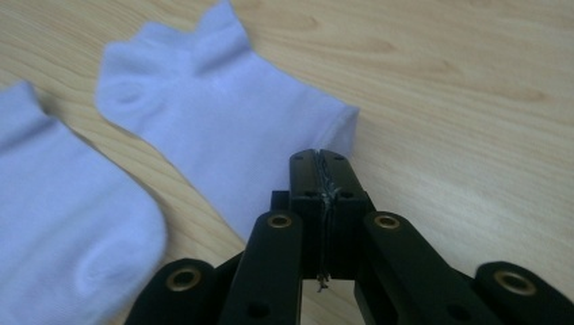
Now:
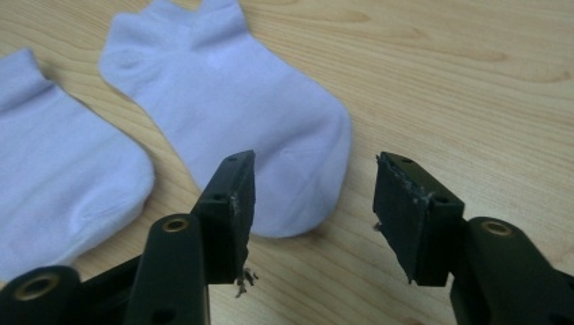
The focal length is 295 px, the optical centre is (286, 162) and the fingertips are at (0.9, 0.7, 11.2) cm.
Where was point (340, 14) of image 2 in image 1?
[363, 42]
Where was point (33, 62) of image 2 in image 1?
[32, 97]
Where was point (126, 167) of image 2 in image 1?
[135, 218]
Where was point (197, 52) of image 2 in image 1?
[201, 78]
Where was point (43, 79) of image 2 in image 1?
[43, 114]
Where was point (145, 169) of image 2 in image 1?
[156, 224]
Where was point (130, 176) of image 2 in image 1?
[140, 229]
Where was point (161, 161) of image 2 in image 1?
[173, 210]
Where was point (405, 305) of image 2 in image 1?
out of view
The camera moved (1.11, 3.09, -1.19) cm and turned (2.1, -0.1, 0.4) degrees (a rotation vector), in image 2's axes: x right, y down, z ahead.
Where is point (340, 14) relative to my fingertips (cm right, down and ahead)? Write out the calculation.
Same point in image 1: (363, 42)
Lens distortion: small
Without the rotation = (363, 42) rotated by (-2.1, 0.1, -0.4) degrees = (362, 54)
Disparity in y = 54 - 14 = 40 px
Pixels from centre = 54 - 162 = -108 px
Depth = (focal length × move down - pixels from centre × move ahead) / disparity = (295 × 3.09 - (-108) × (-1.19)) / 40 = (911.55 - 128.52) / 40 = 783.03 / 40 = 19.6 cm
Right of the camera = (x - centre x) × depth / focal length = (340 - 286) × 19.6 / 295 = 3.6 cm
Down from the camera = (y - centre y) × depth / focal length = (14 - 162) × 19.6 / 295 = -9.8 cm
From the fingertips = (right, down, depth) - fingertips = (3.6, -9.8, 19.6) - (0.9, 0.7, 11.2) = (2.7, -10.5, 8.4) cm
Between the fingers? no
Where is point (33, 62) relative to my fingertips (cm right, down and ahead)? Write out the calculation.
Same point in image 1: (32, 97)
Lens distortion: small
Without the rotation = (32, 97) rotated by (-2.1, 0.1, -0.4) degrees = (34, 110)
Disparity in y = 110 - 62 = 48 px
Pixels from centre = 110 - 162 = -52 px
Depth = (focal length × move down - pixels from centre × move ahead) / disparity = (295 × 3.09 - (-52) × (-1.19)) / 48 = (911.55 - 61.88) / 48 = 849.67 / 48 = 17.7 cm
Right of the camera = (x - centre x) × depth / focal length = (33 - 286) × 17.7 / 295 = -15.2 cm
Down from the camera = (y - centre y) × depth / focal length = (62 - 162) × 17.7 / 295 = -6.0 cm
From the fingertips = (right, down, depth) - fingertips = (-15.2, -6.0, 17.7) - (0.9, 0.7, 11.2) = (-16.1, -6.7, 6.5) cm
Between the fingers? no
